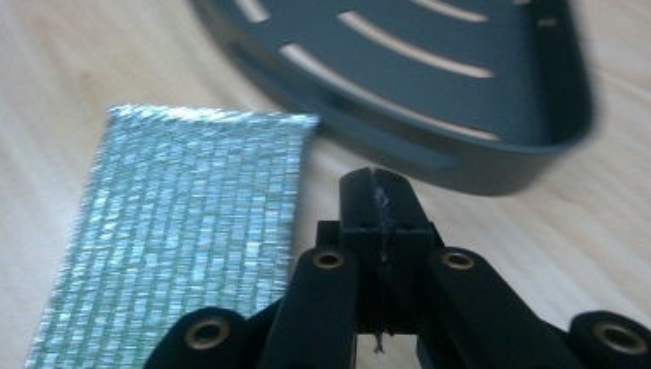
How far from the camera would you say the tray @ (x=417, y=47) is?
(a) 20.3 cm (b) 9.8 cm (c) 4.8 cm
(a)
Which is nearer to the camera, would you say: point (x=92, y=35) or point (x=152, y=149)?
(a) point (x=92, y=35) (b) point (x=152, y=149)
(b)
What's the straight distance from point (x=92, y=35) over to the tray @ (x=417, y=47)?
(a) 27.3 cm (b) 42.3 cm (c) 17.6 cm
(c)
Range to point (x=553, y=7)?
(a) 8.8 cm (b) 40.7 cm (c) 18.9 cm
(c)
